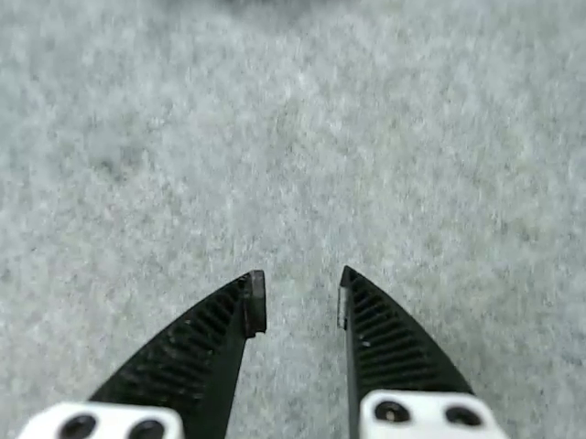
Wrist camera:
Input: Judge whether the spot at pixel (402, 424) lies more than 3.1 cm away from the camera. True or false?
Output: True.
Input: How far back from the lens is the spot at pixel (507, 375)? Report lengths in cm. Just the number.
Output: 19.5
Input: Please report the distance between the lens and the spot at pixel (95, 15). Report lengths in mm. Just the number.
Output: 217
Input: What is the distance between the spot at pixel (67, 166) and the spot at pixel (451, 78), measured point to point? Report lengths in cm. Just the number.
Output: 20.1
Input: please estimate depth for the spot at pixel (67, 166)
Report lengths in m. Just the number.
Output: 0.203
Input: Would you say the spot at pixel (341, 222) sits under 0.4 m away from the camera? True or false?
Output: True.
